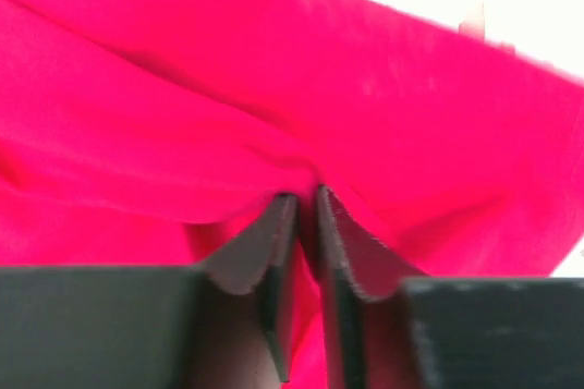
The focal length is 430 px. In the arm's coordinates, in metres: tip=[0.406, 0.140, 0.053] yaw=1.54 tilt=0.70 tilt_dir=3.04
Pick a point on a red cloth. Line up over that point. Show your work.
Red cloth: at (128, 110)
Going straight down, the gripper lands at: (303, 188)
Offset right in the image ≈ -0.064 m
Offset up in the image ≈ 0.028 m
Image right, in the arm's axes = (cos(yaw), sin(yaw)) = (cos(1.54), sin(1.54)) = (0.031, 1.000)
Image up, in the arm's axes = (-sin(yaw), cos(yaw)) = (-1.000, 0.031)
Move = offset right × image right + offset up × image up = -0.064 × (0.031, 1.000) + 0.028 × (-1.000, 0.031) = (-0.030, -0.063) m
Target = tip + move = (0.406, 0.140) + (-0.030, -0.063) = (0.376, 0.077) m
Length of the move = √((-0.030)² + (-0.063)²) = 0.070 m
Lined up before moving (within 0.02 m)? 0.070 ≥ 0.02, so no
